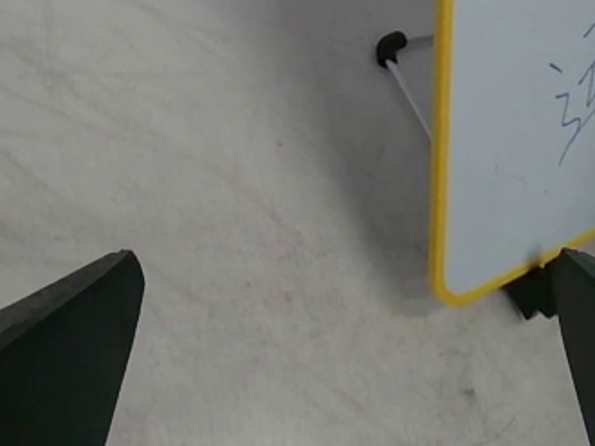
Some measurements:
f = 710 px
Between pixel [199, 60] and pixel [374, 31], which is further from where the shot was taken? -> Pixel [374, 31]
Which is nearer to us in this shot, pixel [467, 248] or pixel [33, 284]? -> Pixel [33, 284]
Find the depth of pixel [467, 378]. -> 33.5 centimeters
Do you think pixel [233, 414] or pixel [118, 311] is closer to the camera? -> Pixel [118, 311]
